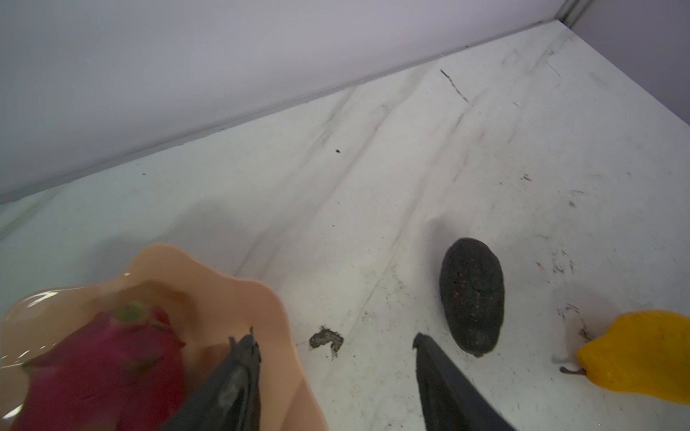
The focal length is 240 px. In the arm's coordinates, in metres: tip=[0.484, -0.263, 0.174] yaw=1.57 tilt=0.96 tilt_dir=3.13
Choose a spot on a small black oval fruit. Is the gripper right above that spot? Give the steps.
Small black oval fruit: pixel (470, 282)
Going straight down, the gripper lands at: (339, 350)
Gap right in the picture ≈ 0.120 m
Gap up in the picture ≈ 0.052 m
Picture right, in the arm's axes = (cos(yaw), sin(yaw)) = (cos(1.57), sin(1.57)) = (0.001, 1.000)
Picture up, in the arm's axes = (-sin(yaw), cos(yaw)) = (-1.000, 0.001)
Move = gap right × picture right + gap up × picture up = 0.120 × (0.001, 1.000) + 0.052 × (-1.000, 0.001) = (-0.052, 0.120) m
New position = tip + move = (0.484, -0.263) + (-0.052, 0.120) = (0.432, -0.143) m
Distance to move = √((-0.052)² + 0.120²) = 0.131 m
Lined up (within 0.02 m)? 0.131 ≥ 0.02, so no
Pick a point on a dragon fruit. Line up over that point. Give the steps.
Dragon fruit: pixel (106, 380)
Going straight down, the gripper lands at: (339, 350)
Gap right in the picture ≈ -0.139 m
Gap up in the picture ≈ -0.015 m
Picture right, in the arm's axes = (cos(yaw), sin(yaw)) = (cos(1.57), sin(1.57)) = (0.001, 1.000)
Picture up, in the arm's axes = (-sin(yaw), cos(yaw)) = (-1.000, 0.001)
Move = gap right × picture right + gap up × picture up = -0.139 × (0.001, 1.000) + (-0.015) × (-1.000, 0.001) = (0.015, -0.139) m
New position = tip + move = (0.484, -0.263) + (0.015, -0.139) = (0.499, -0.402) m
Distance to move = √(0.015² + (-0.139)²) = 0.140 m
Lined up to begin with (within 0.02 m)? 0.140 ≥ 0.02, so no
